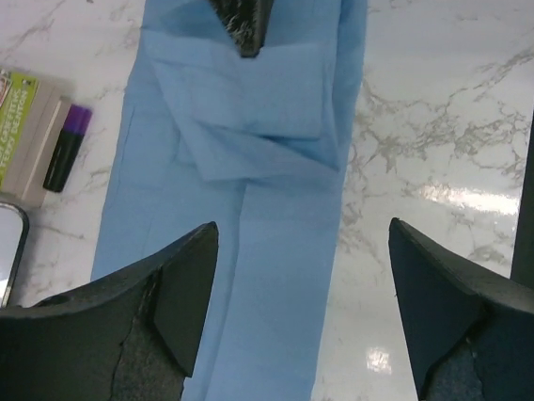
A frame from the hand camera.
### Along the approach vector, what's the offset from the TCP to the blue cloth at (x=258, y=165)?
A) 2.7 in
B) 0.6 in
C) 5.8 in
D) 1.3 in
C

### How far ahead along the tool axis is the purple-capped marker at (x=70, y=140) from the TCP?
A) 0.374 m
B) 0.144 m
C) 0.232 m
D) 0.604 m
C

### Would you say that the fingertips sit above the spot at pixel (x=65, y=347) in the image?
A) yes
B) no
A

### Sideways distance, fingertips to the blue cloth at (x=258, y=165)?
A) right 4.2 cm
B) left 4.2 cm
B

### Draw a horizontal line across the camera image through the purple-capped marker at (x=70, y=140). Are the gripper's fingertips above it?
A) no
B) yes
A

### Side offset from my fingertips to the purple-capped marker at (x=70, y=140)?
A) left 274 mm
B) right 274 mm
A

